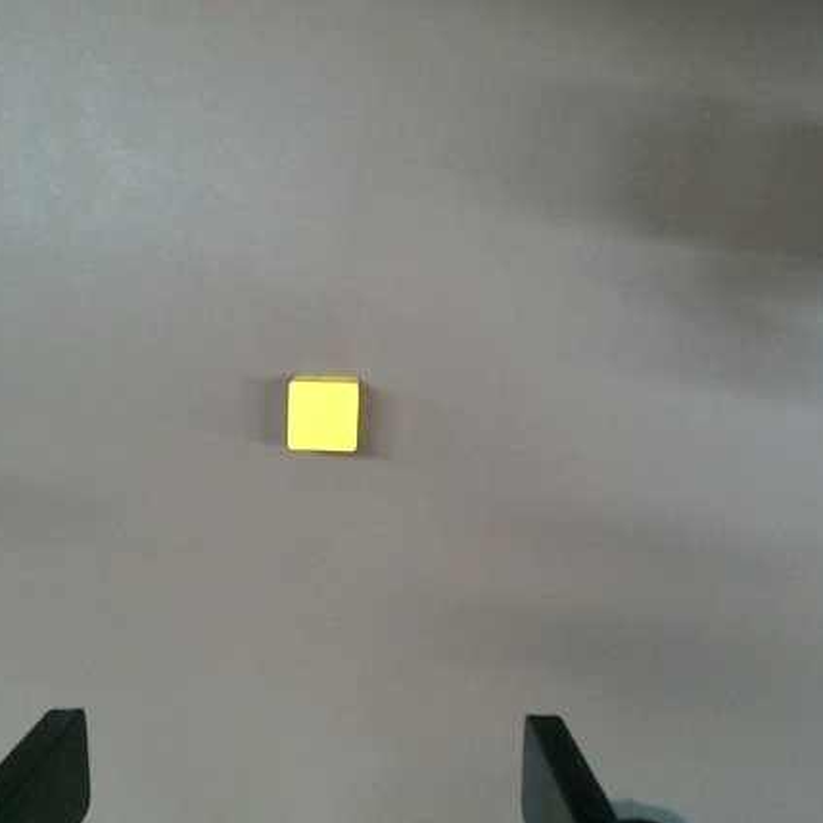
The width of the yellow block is 4.9 centimeters.
